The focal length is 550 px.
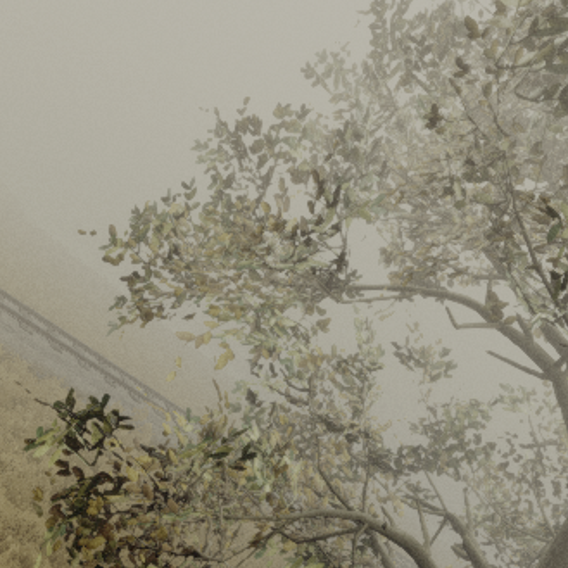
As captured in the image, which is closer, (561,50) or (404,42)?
(561,50)

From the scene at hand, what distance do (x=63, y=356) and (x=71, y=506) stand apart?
42.2 feet

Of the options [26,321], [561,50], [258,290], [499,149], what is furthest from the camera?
[26,321]

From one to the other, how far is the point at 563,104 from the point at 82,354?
56.7 ft

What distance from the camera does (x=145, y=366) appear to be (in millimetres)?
27509

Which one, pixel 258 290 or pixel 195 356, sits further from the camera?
pixel 195 356

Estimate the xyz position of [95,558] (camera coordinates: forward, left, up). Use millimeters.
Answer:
(6672, 2096, -3055)

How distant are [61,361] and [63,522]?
1285 centimetres

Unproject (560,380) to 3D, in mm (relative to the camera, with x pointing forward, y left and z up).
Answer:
(7847, -3982, -1356)

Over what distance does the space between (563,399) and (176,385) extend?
2236cm

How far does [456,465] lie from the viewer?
11.2m

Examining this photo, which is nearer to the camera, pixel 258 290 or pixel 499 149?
pixel 499 149

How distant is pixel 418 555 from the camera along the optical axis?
297 inches

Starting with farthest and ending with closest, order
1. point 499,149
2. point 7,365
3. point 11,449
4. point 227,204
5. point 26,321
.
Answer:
point 26,321 > point 7,365 > point 11,449 > point 227,204 > point 499,149

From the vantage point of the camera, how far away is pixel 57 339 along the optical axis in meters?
18.4

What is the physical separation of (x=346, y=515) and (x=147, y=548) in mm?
2657

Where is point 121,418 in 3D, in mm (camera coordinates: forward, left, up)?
(5330, 1479, -1212)

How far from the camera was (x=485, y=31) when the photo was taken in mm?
4219

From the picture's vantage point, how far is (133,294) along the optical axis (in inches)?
293

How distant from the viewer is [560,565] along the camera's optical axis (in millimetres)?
7652

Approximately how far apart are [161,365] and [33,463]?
794 inches

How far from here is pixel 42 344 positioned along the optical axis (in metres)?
17.7
